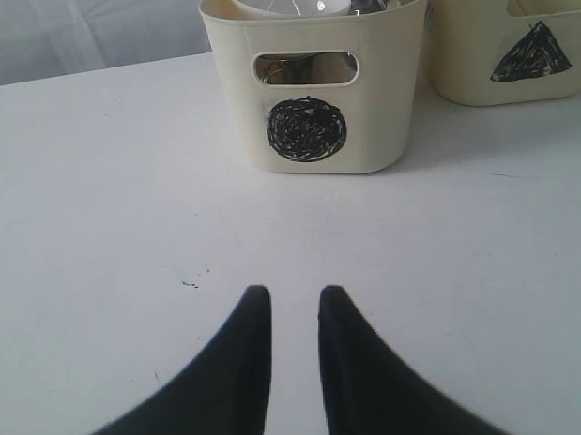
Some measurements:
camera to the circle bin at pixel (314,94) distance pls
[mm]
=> 366 millimeters
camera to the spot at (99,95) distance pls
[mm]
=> 639 millimeters
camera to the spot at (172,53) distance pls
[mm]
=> 746 millimeters
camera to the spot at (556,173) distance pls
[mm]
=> 410 millimeters
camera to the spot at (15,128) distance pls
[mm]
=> 588 millimeters
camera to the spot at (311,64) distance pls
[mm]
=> 388 millimeters
